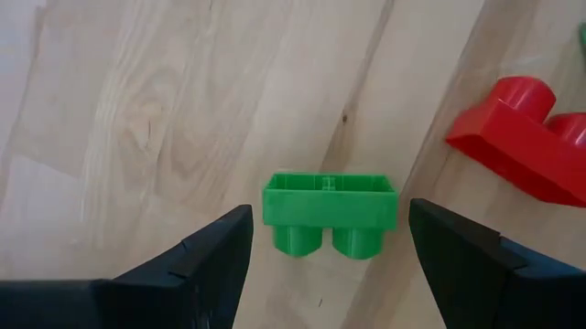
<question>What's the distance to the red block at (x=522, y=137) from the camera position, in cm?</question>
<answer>About 12.2 cm from the camera.</answer>
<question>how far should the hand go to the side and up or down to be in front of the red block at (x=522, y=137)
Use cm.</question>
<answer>Move 8.4 cm to the right and 2.5 cm up.</answer>
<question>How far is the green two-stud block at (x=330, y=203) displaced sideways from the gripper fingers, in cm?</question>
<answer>It comes to 0.5 cm to the right.</answer>
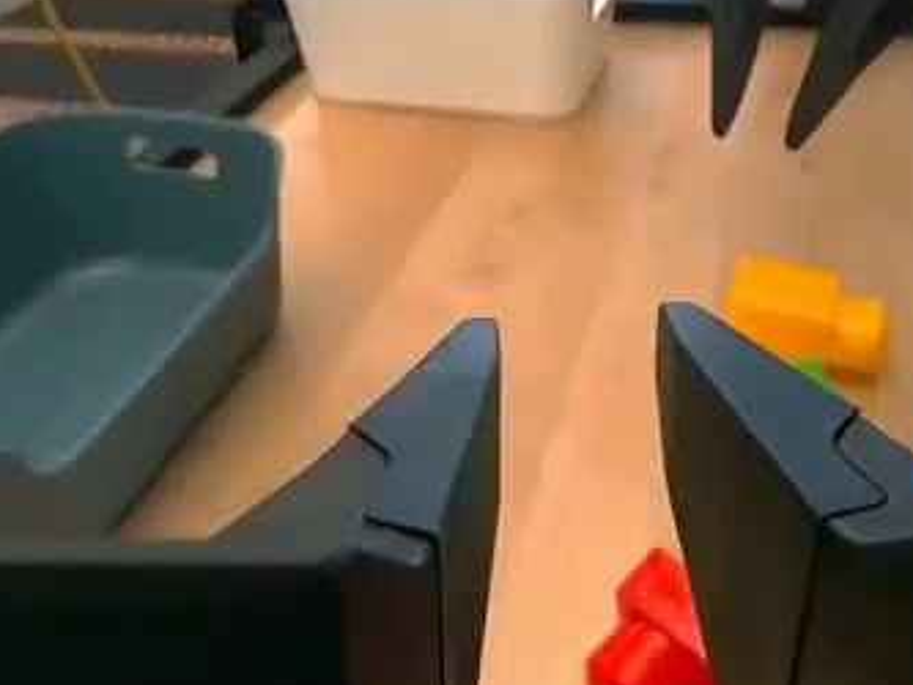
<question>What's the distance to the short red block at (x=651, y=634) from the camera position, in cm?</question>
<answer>About 22.1 cm from the camera.</answer>
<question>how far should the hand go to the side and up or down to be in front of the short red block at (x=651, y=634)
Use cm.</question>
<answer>Move 3.3 cm to the right and 11.8 cm down.</answer>
